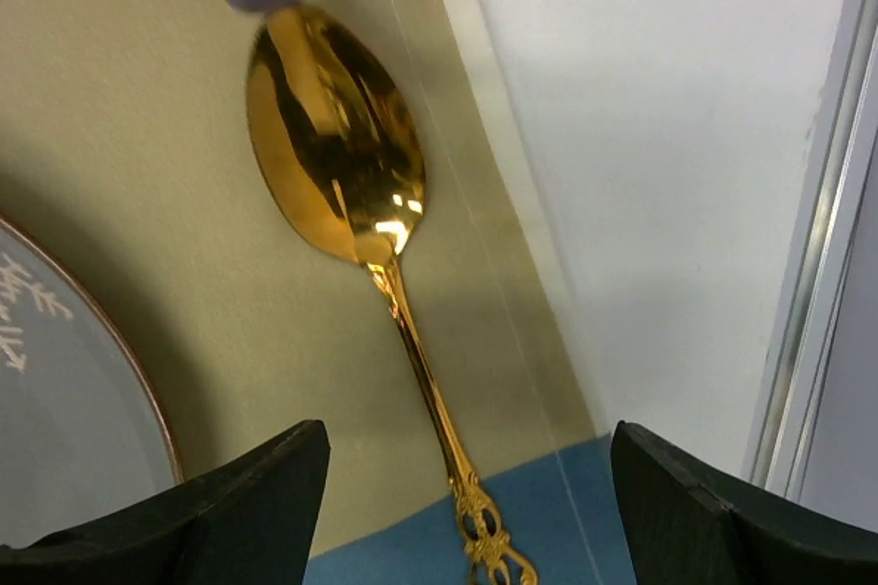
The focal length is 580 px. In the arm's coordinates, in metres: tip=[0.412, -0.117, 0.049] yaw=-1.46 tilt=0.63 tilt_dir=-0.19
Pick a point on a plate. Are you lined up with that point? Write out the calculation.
Plate: at (86, 448)
Where the gripper would land if lowered straight down: (444, 388)
Gap right in the image ≈ -0.104 m
Gap up in the image ≈ -0.009 m
Image right, in the arm's axes = (cos(yaw), sin(yaw)) = (cos(-1.46), sin(-1.46)) = (0.111, -0.994)
Image up, in the arm's axes = (-sin(yaw), cos(yaw)) = (0.994, 0.111)
Move = gap right × image right + gap up × image up = -0.104 × (0.111, -0.994) + (-0.009) × (0.994, 0.111) = (-0.020, 0.102) m
Target = tip + move = (0.412, -0.117) + (-0.020, 0.102) = (0.392, -0.015) m
Distance to move = √((-0.020)² + 0.102²) = 0.104 m
Lined up (within 0.02 m)? 0.104 ≥ 0.02, so no
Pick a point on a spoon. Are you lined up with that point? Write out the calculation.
Spoon: at (335, 143)
Where the gripper would land if lowered straight down: (444, 388)
Gap right in the image ≈ -0.029 m
Gap up in the image ≈ 0.072 m
Image right, in the arm's axes = (cos(yaw), sin(yaw)) = (cos(-1.46), sin(-1.46)) = (0.111, -0.994)
Image up, in the arm's axes = (-sin(yaw), cos(yaw)) = (0.994, 0.111)
Move = gap right × image right + gap up × image up = -0.029 × (0.111, -0.994) + 0.072 × (0.994, 0.111) = (0.068, 0.037) m
Target = tip + move = (0.412, -0.117) + (0.068, 0.037) = (0.480, -0.080) m
Distance to move = √(0.068² + 0.037²) = 0.077 m
Lined up (within 0.02 m)? 0.077 ≥ 0.02, so no
